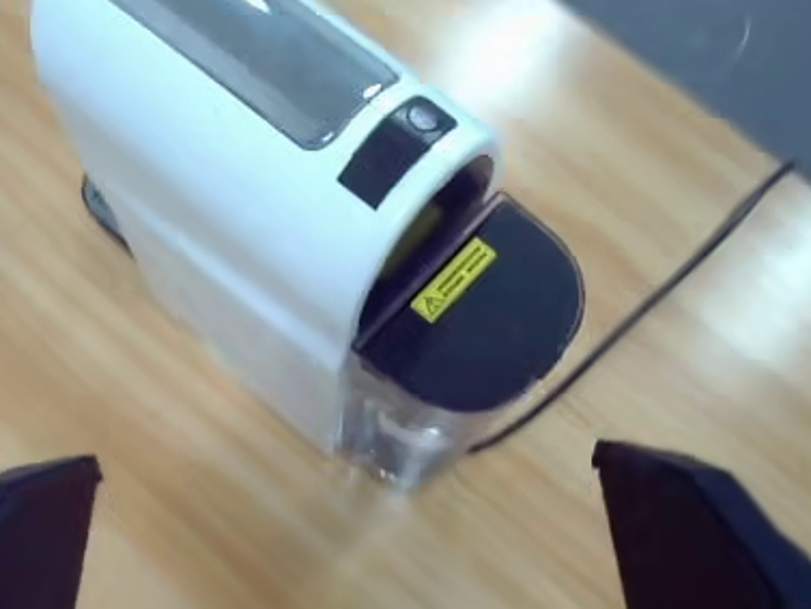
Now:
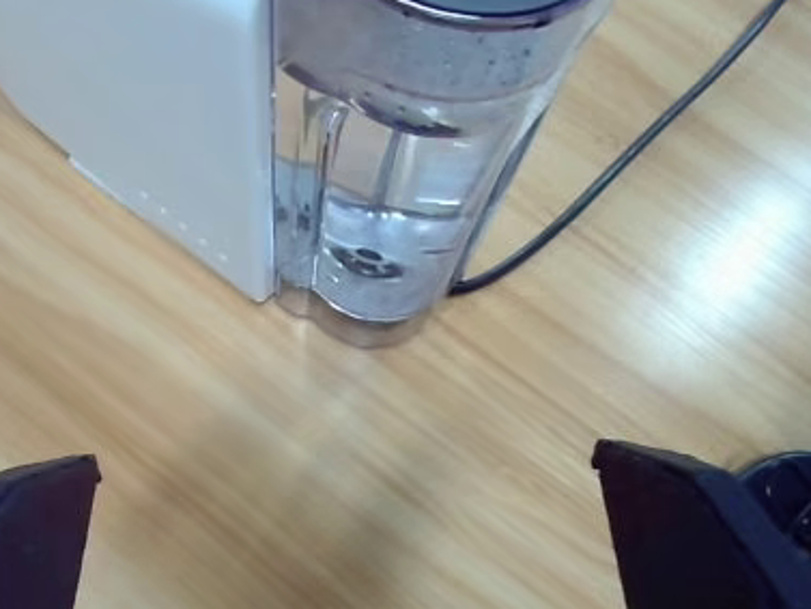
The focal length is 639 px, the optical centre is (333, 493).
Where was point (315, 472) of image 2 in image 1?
[362, 584]
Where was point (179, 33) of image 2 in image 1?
[291, 351]
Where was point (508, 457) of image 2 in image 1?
[500, 577]
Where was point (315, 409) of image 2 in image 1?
[364, 537]
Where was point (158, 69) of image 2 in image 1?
[274, 353]
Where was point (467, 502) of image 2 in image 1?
out of view
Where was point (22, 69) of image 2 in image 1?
[174, 301]
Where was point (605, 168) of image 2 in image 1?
[593, 350]
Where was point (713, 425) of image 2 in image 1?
hidden
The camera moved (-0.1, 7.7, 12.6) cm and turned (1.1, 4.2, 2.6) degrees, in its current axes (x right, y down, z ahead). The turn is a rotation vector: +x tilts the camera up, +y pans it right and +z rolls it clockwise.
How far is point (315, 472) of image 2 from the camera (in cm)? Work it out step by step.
Same point in image 1: (362, 584)
Lens distortion: small
With the camera's turn undone = (362, 584) rotated by (-1.1, -4.2, -2.6) degrees = (320, 596)
Parallax in y = 596 − 472 = 124 px
Pixels from centre = 596 − 493 = 103 px
Depth = (focal length × move down − pixels from centre × move ahead) ÷ parallax = (639 × 7.7 − 103 × 12.6) ÷ 124 = (4920.3 − 1297.8) ÷ 124 = 3622.5 ÷ 124 = 29.2 cm
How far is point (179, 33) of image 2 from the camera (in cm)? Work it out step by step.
Same point in image 1: (291, 351)
Lens distortion: small
With the camera's turn undone = (291, 351) rotated by (-1.1, -4.2, -2.6) degrees = (238, 366)
Parallax in y = 366 − 33 = 333 px
Pixels from centre = 366 − 493 = -127 px
Depth = (focal length × move down − pixels from centre × move ahead) ÷ parallax = (639 × 7.7 − (-127) × 12.6) ÷ 333 = (4920.3 − (-1600.2)) ÷ 333 = 6520.5 ÷ 333 = 19.6 cm
